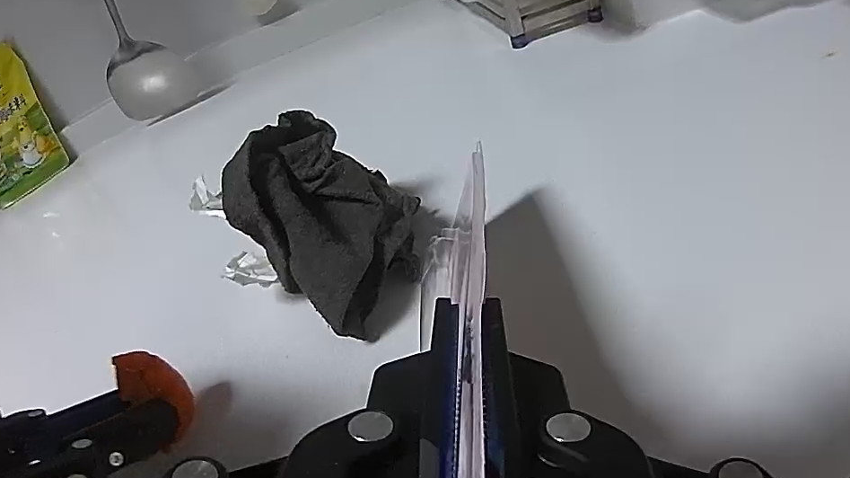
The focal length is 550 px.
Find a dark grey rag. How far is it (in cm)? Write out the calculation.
Location: (328, 221)
Edges: (241, 146), (385, 273)
Size in pixels = √((385 - 241)² + (273 - 146)²) = 192 px
True size ≈ 7.9 cm
Distance = focal length · true size / size in pixels = 550 · 7.9 / 192 = 22.6 cm
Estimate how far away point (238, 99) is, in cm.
51.4
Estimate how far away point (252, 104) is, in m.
0.486
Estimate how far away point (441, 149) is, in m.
0.329
